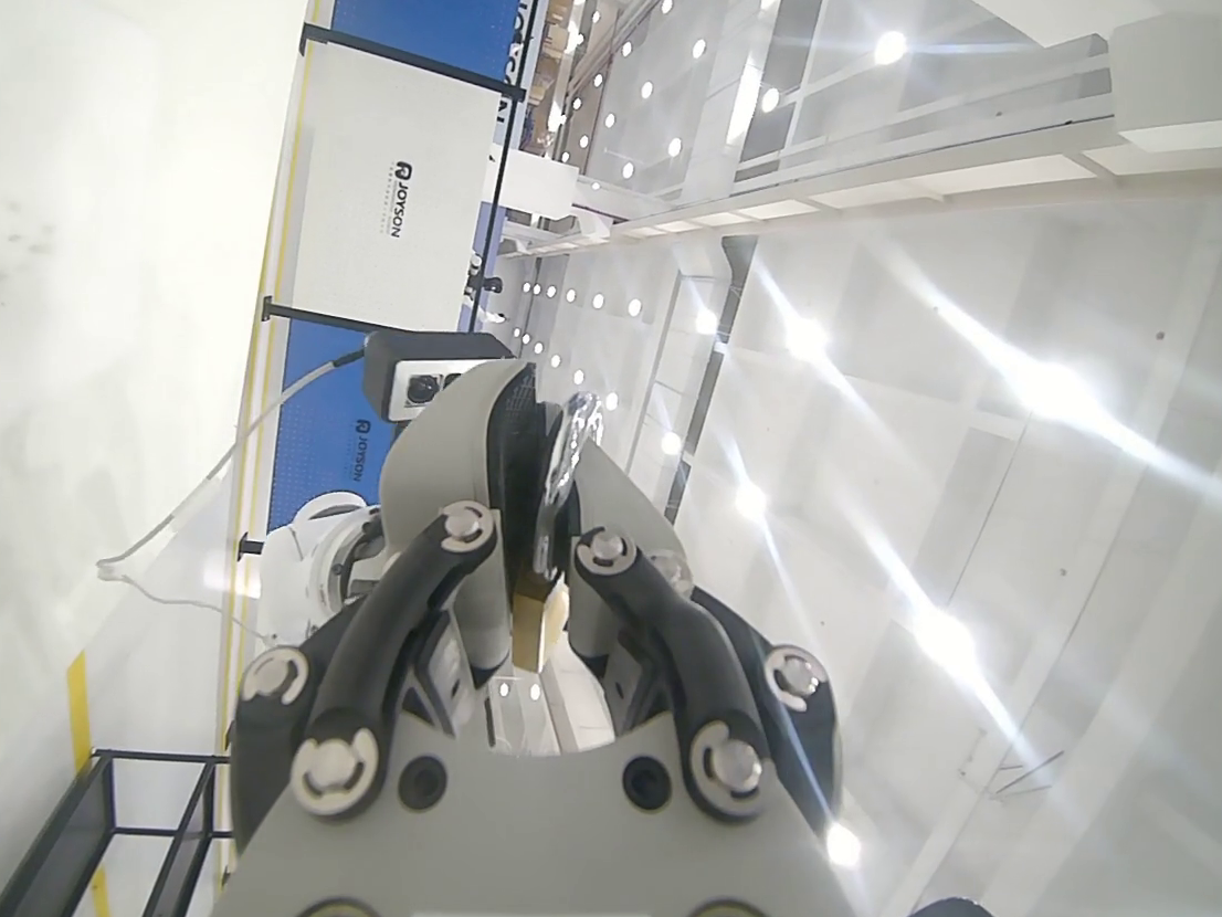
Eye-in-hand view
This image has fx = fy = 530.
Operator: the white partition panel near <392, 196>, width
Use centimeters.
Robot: 89 cm
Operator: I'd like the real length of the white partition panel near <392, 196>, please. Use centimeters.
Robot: 129 cm
